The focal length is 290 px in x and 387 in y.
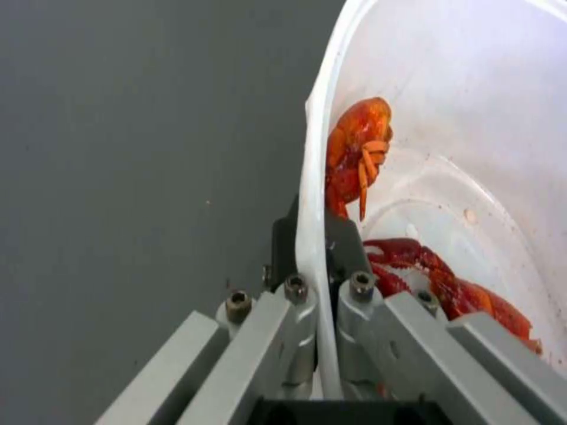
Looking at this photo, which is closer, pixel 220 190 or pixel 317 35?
pixel 220 190

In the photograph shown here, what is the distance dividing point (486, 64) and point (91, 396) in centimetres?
27.9

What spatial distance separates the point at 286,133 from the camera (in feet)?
0.80

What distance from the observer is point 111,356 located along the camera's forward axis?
163mm

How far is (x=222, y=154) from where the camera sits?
22.8cm

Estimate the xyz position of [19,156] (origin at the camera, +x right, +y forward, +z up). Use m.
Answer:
(-0.190, 0.204, 0.031)

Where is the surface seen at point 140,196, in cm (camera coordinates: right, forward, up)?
(-10.2, 20.4, 0.9)

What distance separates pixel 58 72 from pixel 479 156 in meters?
0.34

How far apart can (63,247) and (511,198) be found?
307 mm

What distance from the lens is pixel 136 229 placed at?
19.4 centimetres

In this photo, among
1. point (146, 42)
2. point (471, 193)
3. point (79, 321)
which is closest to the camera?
point (79, 321)

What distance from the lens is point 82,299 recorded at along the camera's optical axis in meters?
0.17

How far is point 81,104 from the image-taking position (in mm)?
229

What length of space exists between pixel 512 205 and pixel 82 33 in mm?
374

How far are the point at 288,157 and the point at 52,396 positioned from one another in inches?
7.38

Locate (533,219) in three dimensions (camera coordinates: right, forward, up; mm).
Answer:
(175, 198, -4)

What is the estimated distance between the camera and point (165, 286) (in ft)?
0.60

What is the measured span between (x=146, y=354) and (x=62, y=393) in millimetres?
43

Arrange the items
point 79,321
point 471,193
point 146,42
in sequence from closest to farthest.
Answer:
point 79,321 → point 471,193 → point 146,42

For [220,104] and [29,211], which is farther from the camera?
[220,104]

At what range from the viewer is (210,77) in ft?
0.85

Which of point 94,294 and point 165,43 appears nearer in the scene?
point 94,294

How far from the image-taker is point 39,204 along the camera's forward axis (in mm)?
192
